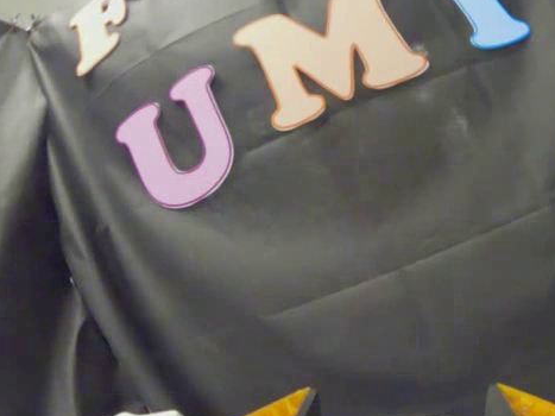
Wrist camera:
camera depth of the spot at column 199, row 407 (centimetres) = 85.2
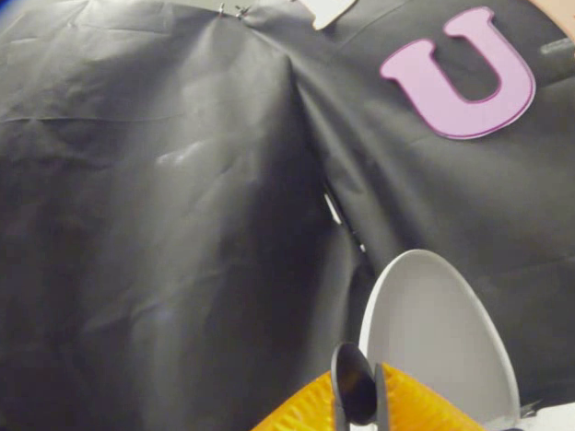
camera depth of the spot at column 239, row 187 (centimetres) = 56.3
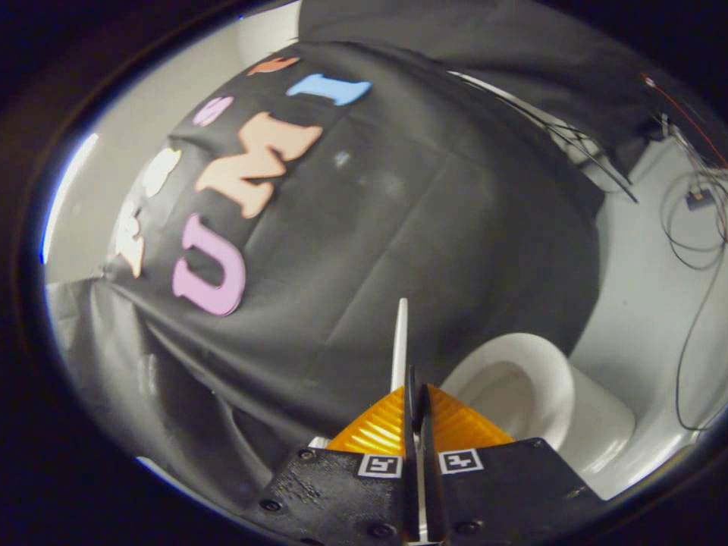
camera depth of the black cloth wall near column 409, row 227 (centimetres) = 59.1
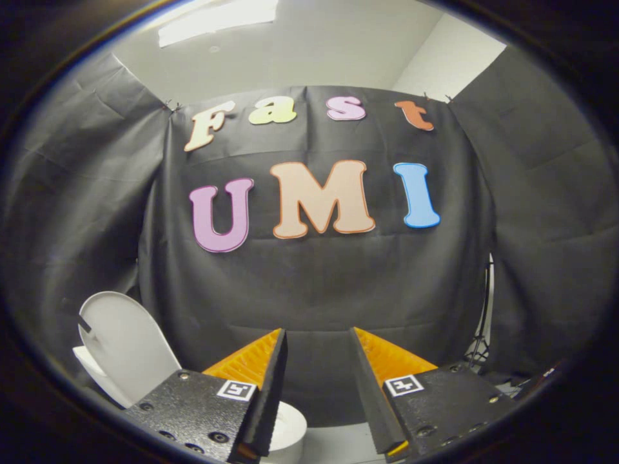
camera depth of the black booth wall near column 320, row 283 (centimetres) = 70.0
